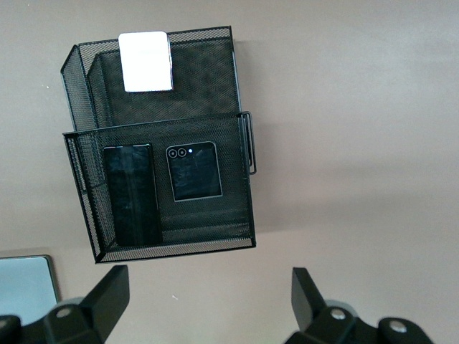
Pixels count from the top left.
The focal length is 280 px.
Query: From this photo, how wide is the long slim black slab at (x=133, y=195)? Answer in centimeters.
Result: ~7.1 cm
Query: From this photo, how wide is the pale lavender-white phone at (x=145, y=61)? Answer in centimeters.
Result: ~7.7 cm
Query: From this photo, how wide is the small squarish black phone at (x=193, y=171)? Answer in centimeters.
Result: ~7.0 cm
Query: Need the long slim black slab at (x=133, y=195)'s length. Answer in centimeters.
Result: ~15.6 cm
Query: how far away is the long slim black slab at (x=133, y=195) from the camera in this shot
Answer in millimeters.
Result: ~410 mm
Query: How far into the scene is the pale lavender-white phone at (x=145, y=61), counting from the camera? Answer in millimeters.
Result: ~423 mm
